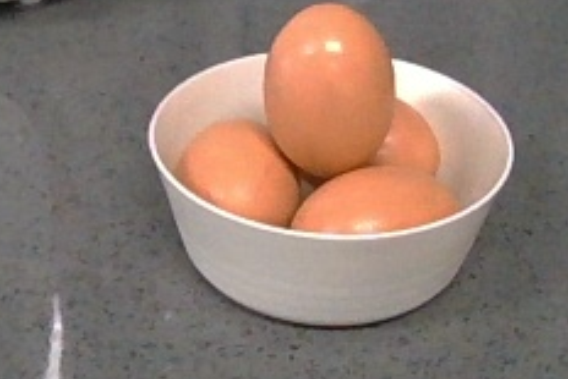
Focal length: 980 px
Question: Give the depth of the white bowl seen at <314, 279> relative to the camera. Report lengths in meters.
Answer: 0.287 m

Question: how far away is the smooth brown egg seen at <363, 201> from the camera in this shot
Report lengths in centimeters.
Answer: 29.5 cm

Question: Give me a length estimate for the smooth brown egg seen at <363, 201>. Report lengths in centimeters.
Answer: 4.7 cm

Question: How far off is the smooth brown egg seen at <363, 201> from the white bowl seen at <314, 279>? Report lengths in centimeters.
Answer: 2.8 cm

